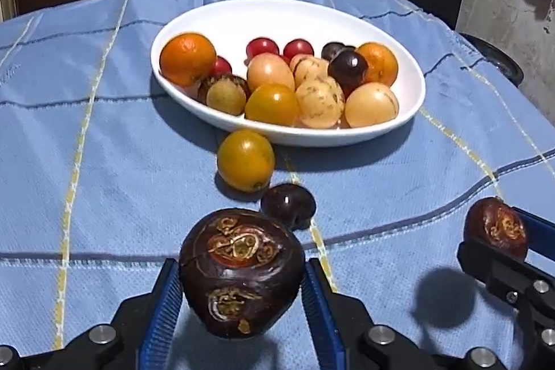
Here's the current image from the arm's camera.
> Before the grasp: does the orange fruit located at (187, 57) fit within a 2 cm grip aperture?
A) No B) Yes
A)
> Is the breadth of the dark brown fruit located at (240, 263) smaller than 2 cm?
A) Yes B) No
B)
> farther from camera: the blue striped cloth located at (76, 178) or the dark brown fruit located at (240, 263)?
A) the blue striped cloth B) the dark brown fruit
A)
